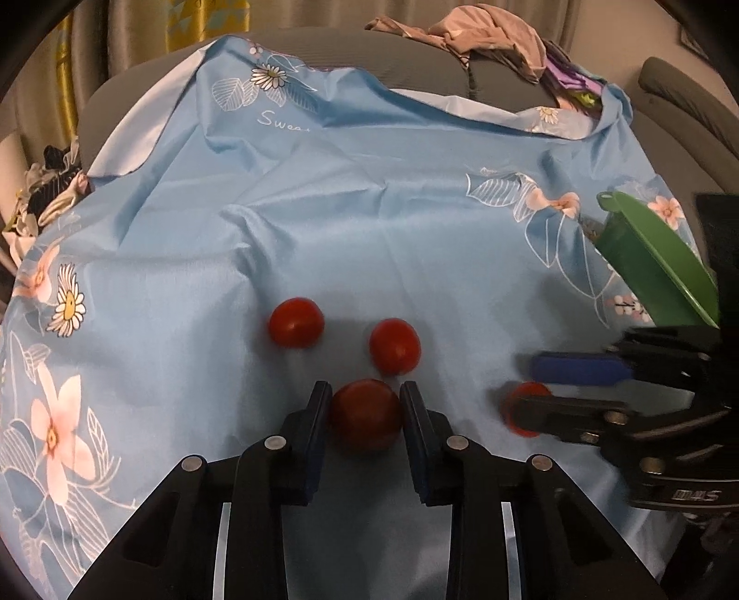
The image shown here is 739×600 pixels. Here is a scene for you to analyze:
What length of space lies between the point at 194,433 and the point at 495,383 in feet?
0.526

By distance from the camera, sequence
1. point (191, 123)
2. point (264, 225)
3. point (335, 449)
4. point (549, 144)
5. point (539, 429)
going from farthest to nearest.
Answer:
1. point (549, 144)
2. point (191, 123)
3. point (264, 225)
4. point (335, 449)
5. point (539, 429)

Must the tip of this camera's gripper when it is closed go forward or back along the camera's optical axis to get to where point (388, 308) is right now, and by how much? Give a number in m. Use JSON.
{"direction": "forward", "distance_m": 0.041}

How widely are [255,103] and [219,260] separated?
1.172 ft

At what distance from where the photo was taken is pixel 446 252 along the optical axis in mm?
208

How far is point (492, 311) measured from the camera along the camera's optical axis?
0.178 metres

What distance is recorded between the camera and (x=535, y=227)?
0.778 ft

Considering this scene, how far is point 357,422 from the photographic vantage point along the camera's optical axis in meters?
0.101

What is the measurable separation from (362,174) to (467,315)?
140 millimetres

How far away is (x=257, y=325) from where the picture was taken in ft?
0.417

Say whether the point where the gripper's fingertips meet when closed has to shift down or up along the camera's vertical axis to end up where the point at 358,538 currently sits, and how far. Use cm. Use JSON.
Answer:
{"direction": "down", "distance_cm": 5.9}

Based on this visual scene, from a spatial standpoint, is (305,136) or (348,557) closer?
(348,557)

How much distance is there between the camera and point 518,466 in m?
0.068

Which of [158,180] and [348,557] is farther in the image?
[158,180]

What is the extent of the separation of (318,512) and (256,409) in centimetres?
5.3

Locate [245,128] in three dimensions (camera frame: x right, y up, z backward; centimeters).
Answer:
(-17.6, 27.0, -31.4)

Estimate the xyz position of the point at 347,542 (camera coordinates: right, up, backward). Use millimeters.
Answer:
(-9, -95, -92)

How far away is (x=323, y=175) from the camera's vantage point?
0.683 feet

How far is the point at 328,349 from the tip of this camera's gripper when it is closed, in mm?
34

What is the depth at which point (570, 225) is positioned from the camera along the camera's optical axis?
0.681ft

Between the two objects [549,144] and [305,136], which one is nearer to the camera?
[305,136]

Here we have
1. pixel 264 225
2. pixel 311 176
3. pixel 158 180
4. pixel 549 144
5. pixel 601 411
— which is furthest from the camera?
pixel 549 144

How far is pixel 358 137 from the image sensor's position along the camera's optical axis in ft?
1.121

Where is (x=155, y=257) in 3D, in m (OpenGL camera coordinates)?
(-0.143, 0.040, -0.149)

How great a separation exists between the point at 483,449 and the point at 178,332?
0.152 m

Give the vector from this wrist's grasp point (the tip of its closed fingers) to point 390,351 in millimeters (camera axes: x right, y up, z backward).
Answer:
(11, 18, -4)

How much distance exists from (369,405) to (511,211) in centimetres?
24.9
